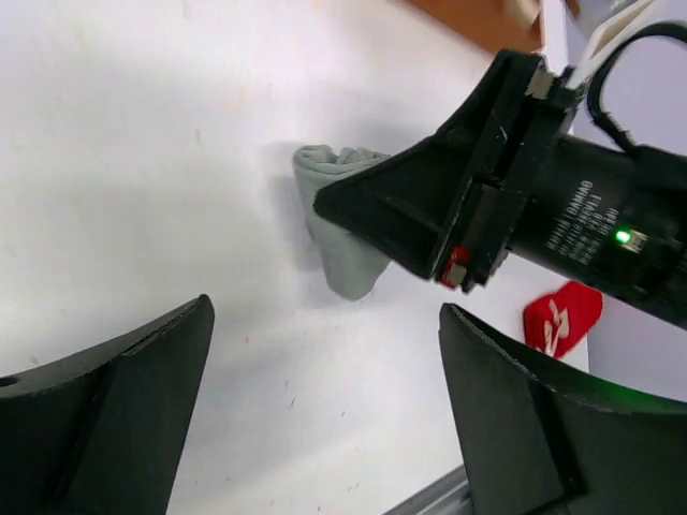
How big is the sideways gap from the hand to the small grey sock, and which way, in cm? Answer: 1.2 centimetres right
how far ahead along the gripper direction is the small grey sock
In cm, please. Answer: 6.5 centimetres
